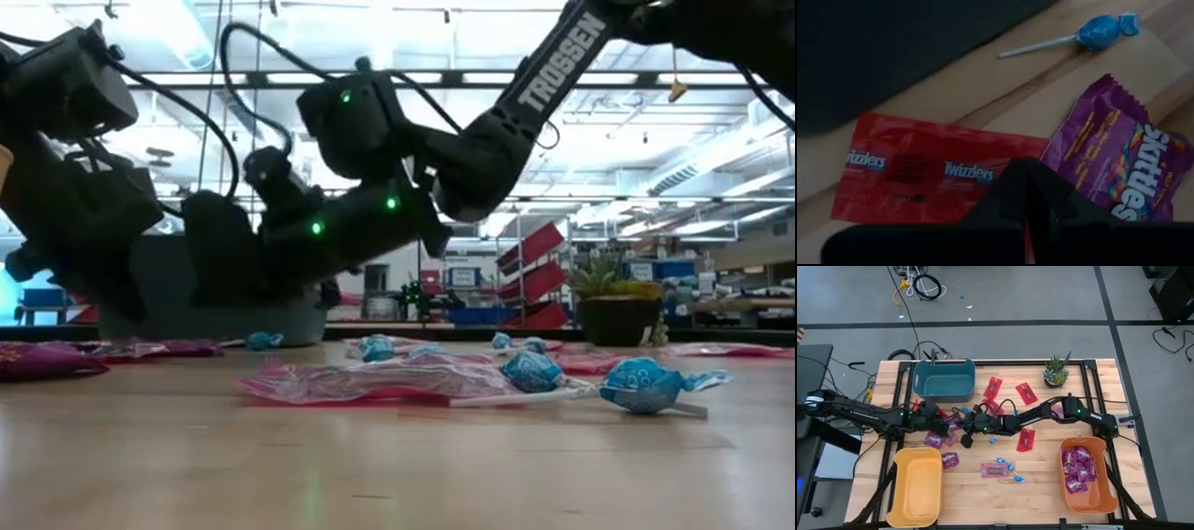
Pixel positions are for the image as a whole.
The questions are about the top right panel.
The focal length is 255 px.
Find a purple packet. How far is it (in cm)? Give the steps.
Position in the image: (1121, 167)
Endpoints: (1069, 113), (1172, 197)
Apparent size = √((1172 − 1069)² + (197 − 113)²) = 133 px
Real size ≈ 7.2 cm
Depth = focal length × real size ÷ apparent size = 255 × 7.2 ÷ 133 = 13.8 cm
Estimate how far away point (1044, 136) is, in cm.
14.8
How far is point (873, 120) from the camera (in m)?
0.143
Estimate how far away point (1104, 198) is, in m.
0.134
